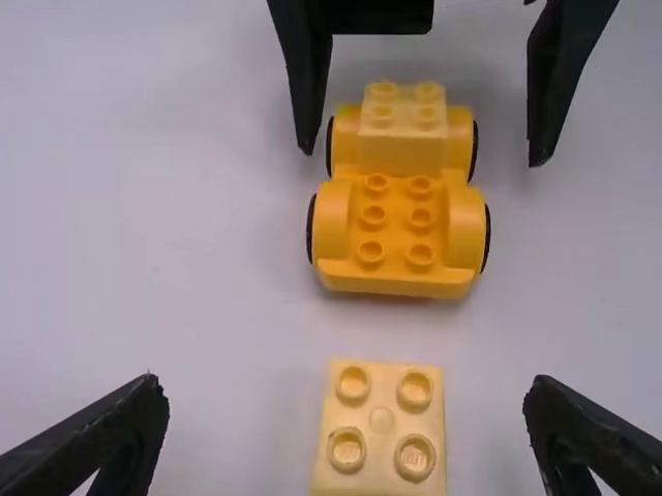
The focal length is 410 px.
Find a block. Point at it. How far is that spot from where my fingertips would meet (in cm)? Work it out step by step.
Where the fingertips would meet: pixel (341, 398), depth ~ 9.5 cm
Block: pixel (383, 433), depth ~ 9.8 cm
Ahead = object depth - fingertip depth = 9.8 - 9.5 = 0.3 cm
Right of the fingertips ~ 1.0 cm
Down from the fingertips ~ 1.0 cm
Straight-line distance = sqrt(ahead**2 + right**2 + down**2) = sqrt(0.3**2 + 1.0**2 + 1.0**2) = 1.4 cm
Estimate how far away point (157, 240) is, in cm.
16.8
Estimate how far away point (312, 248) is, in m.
0.14
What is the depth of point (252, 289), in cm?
15.2
